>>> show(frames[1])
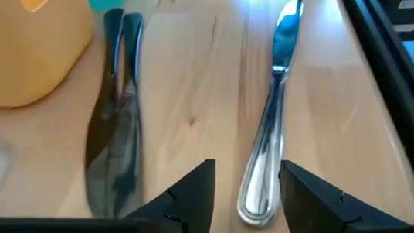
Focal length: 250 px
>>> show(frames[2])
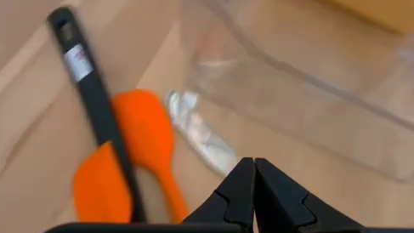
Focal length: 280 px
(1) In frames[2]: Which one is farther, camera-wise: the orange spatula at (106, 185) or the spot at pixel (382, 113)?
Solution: The spot at pixel (382, 113).
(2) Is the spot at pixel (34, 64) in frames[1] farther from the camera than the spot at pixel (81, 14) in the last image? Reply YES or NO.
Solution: NO.
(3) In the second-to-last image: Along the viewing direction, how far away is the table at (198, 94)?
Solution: About 185 millimeters.
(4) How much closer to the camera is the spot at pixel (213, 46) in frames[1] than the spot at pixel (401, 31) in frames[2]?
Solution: 67 millimeters.
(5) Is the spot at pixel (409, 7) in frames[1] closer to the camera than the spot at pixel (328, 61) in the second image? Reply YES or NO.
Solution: NO.
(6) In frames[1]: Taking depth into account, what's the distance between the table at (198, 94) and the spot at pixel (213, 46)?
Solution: About 57 millimeters.
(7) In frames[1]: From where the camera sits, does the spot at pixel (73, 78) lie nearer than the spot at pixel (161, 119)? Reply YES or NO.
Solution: NO.
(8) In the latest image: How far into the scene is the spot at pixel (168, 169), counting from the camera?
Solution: About 199 millimeters.
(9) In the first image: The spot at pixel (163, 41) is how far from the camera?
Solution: About 234 millimeters.
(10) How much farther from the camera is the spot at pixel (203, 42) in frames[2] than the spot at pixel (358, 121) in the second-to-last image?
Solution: 104 millimeters.
